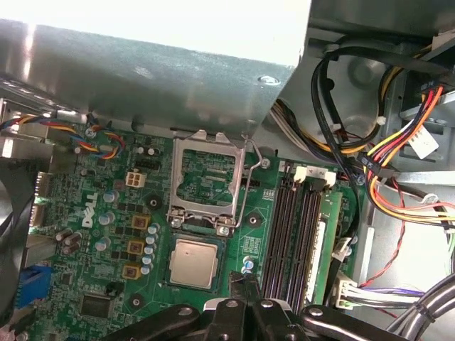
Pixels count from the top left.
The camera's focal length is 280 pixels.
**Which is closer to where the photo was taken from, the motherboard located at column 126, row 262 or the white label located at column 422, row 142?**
white label

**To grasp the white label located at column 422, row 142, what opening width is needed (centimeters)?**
1.3

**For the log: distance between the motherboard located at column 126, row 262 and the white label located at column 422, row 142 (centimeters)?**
21.9

